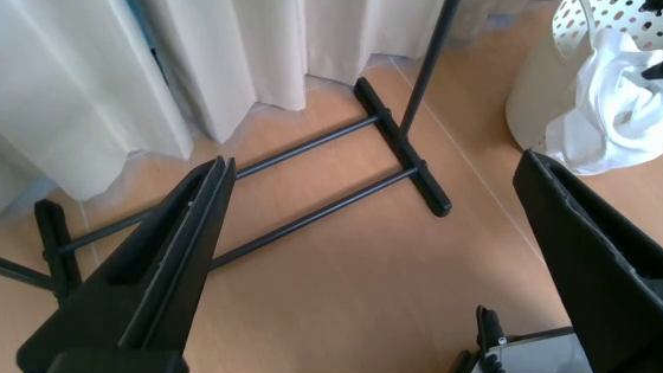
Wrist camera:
### Determine the additional camera distance of pixel (268, 91) over pixel (577, 97). In centimeters, please.
25.2 cm

### How far is pixel (134, 25) from where the picture was taken in centimeters?
57.1 cm

### Which is nearer to the camera, would you say: pixel (360, 70) or pixel (181, 110)?
Pixel (181, 110)

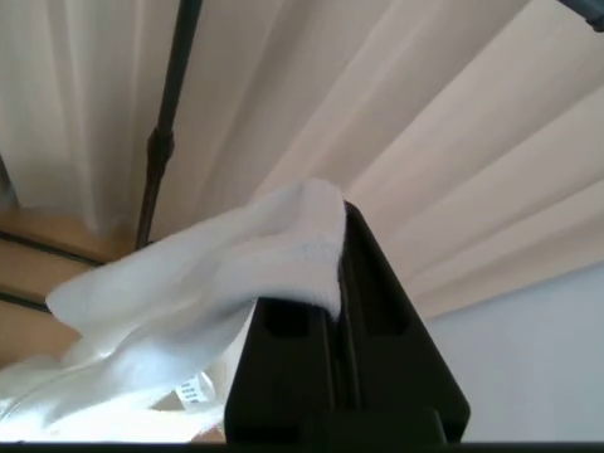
### Determine the additional camera distance of pixel (4, 297) over pixel (551, 98). In centimeters, please.
46.7 cm

### How far is pixel (580, 320) from where the picture was taken in centimeters?
96.7 cm

### Which is nearer to the camera, would you say: pixel (88, 222) or pixel (341, 178)?
Pixel (341, 178)

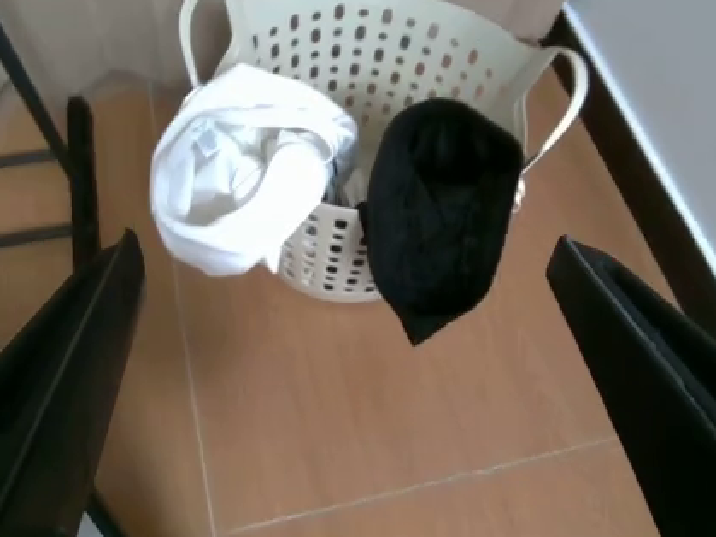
### Determine the additional camera distance of pixel (503, 368) over pixel (294, 495). In centimeters, please.
13.6 cm

### How far is pixel (175, 7) from where the picture was taken in centimeters?
91.5 cm

### Which is nearer to the camera, would you say: pixel (515, 141) or pixel (537, 206)?
Pixel (515, 141)

